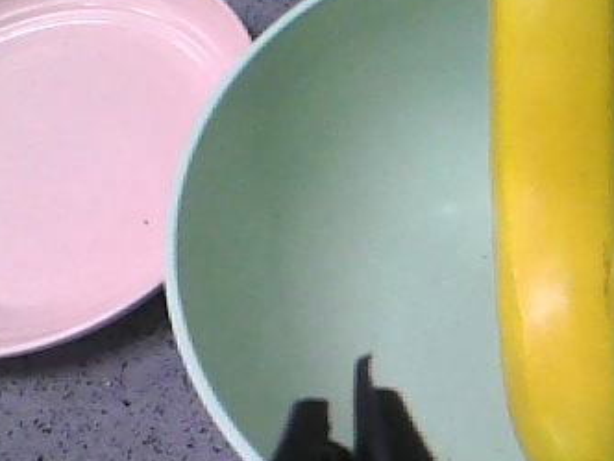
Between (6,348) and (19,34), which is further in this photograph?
(19,34)

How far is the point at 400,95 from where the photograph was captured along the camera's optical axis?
0.318 m

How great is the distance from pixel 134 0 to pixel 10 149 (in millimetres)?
87

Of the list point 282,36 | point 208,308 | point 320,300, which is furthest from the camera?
point 320,300

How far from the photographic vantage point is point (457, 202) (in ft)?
1.088

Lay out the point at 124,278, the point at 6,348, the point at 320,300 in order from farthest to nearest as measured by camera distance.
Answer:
the point at 124,278, the point at 6,348, the point at 320,300

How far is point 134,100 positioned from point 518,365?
0.212 m

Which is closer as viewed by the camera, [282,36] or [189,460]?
[282,36]

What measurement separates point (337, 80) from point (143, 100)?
12.4 centimetres

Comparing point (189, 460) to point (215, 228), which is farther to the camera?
point (189, 460)

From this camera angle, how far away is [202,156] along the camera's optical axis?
267 millimetres

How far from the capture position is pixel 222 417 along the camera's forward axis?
22.1cm

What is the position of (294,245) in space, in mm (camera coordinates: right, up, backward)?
(-4, -5, -302)

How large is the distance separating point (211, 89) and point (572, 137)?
6.80 inches

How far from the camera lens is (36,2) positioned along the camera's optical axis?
42.4 centimetres

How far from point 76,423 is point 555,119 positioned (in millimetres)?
198

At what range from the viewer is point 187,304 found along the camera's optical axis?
0.243 metres

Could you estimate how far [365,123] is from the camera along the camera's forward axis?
31.6 cm

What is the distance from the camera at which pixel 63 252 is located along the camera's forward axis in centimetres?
36.6

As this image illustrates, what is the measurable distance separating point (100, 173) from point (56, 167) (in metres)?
0.021

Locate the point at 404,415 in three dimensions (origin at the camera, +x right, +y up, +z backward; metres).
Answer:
(0.011, -0.022, -0.107)

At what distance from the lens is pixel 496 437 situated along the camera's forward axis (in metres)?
0.293

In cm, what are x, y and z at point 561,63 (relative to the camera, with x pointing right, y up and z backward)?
(7.4, 4.8, -26.2)
